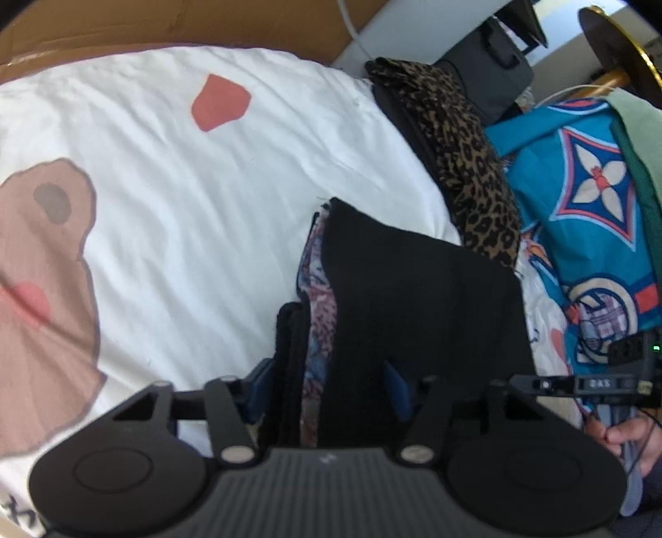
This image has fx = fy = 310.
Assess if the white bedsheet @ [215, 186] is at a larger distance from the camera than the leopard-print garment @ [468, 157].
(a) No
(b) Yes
(a)
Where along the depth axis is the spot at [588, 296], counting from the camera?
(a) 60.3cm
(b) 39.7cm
(b)
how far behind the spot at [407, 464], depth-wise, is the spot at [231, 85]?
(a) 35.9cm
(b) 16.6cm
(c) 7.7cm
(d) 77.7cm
(b)
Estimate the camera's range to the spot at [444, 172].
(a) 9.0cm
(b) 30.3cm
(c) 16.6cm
(b)
